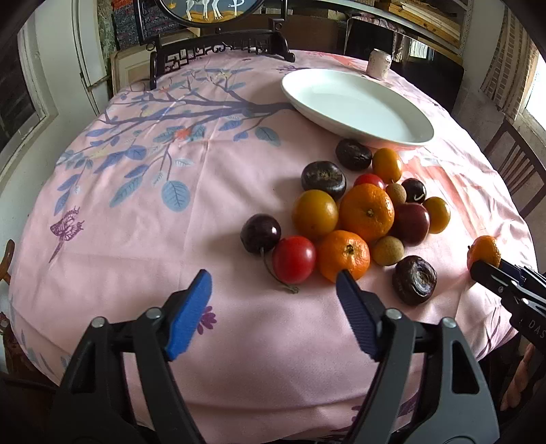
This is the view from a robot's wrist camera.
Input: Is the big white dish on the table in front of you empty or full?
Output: Empty
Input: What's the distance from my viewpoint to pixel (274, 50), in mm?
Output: 482 millimetres
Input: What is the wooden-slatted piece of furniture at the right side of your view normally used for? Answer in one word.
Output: Sitting
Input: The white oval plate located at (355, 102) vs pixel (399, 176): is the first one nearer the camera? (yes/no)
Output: no
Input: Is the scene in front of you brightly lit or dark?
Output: Brightly lit
